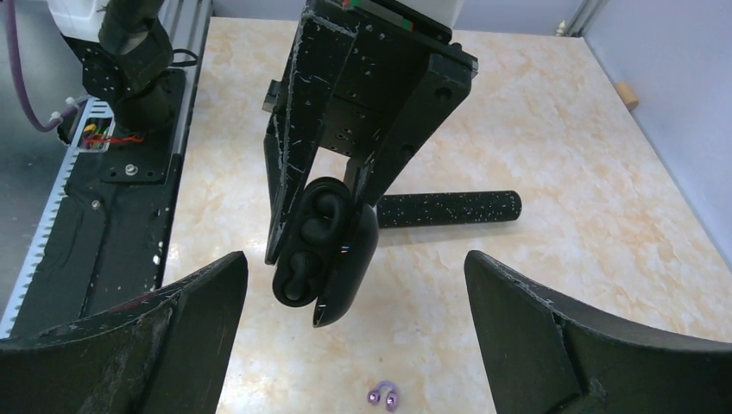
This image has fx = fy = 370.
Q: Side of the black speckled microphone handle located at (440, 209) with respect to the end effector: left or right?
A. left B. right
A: B
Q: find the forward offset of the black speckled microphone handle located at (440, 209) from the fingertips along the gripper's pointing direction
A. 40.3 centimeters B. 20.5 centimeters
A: B
